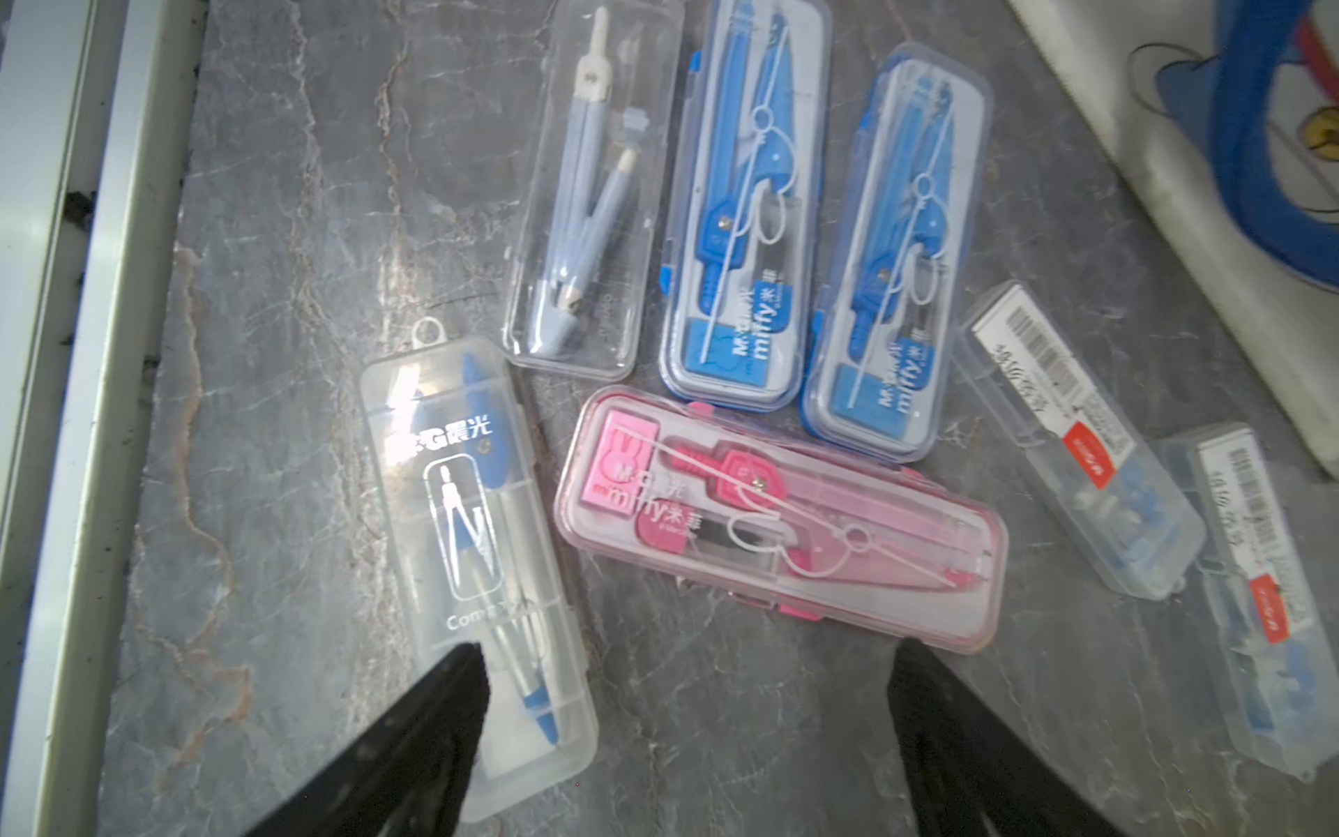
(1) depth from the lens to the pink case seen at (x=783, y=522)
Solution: Maybe 16 cm.
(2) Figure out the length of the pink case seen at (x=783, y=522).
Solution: About 16 cm.
